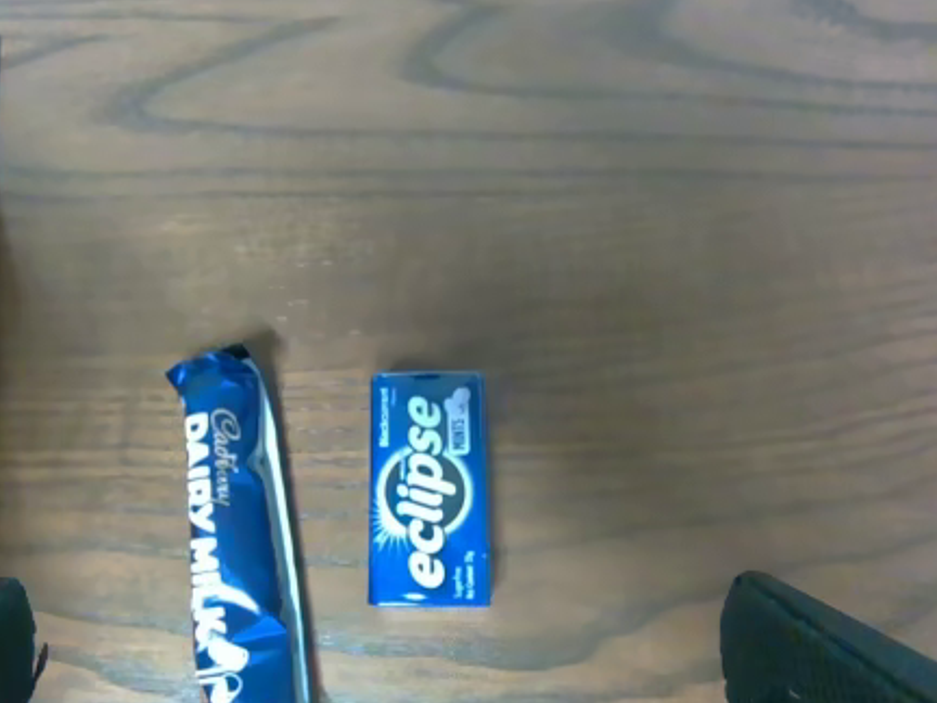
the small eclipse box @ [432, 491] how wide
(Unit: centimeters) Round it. 4 cm or so.
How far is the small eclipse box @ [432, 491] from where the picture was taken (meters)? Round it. The small eclipse box @ [432, 491] sits about 0.23 m away.
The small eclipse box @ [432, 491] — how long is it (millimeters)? It's 77 mm long.
